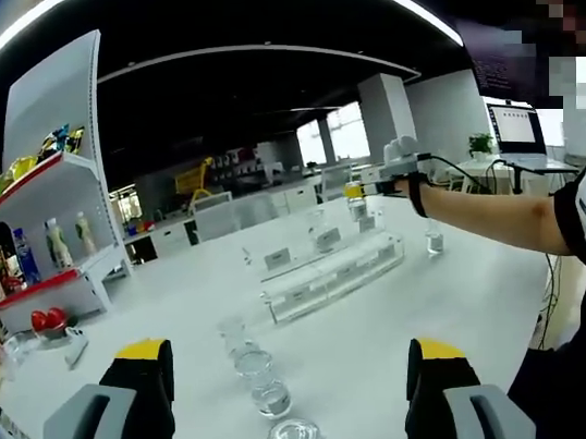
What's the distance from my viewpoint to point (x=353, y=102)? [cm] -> 484.2 centimetres, roughly.
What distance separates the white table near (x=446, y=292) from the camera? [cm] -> 34.0 centimetres, roughly.
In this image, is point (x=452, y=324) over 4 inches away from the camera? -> Yes
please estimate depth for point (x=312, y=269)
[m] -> Estimated at 0.437 metres.
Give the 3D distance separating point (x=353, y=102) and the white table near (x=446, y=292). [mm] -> My estimate is 5477 millimetres.
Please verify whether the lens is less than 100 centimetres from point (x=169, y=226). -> No
